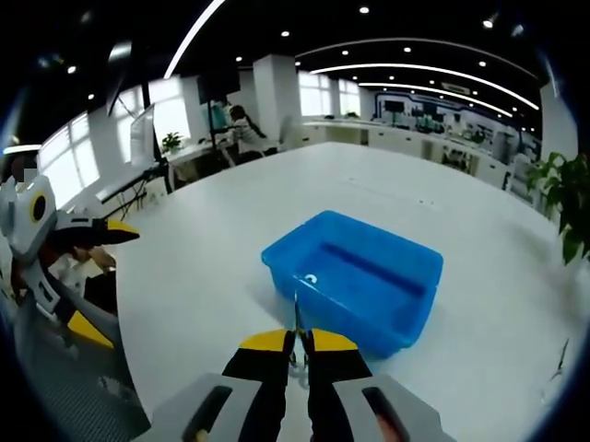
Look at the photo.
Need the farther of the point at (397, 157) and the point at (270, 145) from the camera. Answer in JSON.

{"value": "point at (270, 145)"}

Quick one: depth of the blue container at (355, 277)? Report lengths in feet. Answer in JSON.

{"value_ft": 0.7}

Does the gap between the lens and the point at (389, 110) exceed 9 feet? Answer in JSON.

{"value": true}

